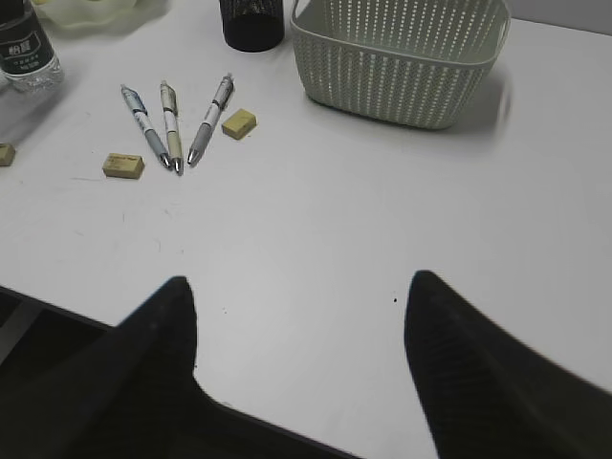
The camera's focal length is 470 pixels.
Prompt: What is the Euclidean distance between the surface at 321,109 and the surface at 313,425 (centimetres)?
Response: Around 32.4cm.

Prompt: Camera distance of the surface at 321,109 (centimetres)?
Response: Around 51.5cm.

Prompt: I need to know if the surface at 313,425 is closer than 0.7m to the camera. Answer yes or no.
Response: Yes.

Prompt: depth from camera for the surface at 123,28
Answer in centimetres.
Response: Around 61.3cm.

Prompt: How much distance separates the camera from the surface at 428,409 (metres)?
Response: Around 0.107m.

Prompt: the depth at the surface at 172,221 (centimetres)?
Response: Around 42.1cm.

